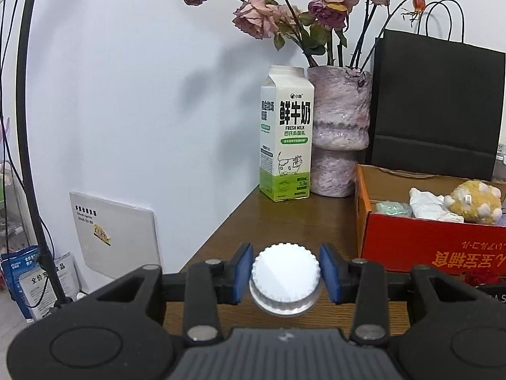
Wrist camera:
Should the black paper bag @ <437, 93> be moved right or left so that it lands in the horizontal middle of the photo? -> left
Is the red cardboard box @ <400, 244> closer to the camera or farther from it than the white cap @ <285, 275>? -> farther
With respect to the mottled purple vase @ <343, 91>, what is the relative position of the red cardboard box @ <400, 244> along the camera's left/right, up/down and forward/back axes? -> 2.8 cm right, 22.0 cm down, 18.0 cm back
When the white cap @ <285, 275> is moved to the black paper bag @ <437, 93>, is the motion up or down in the image? -> up
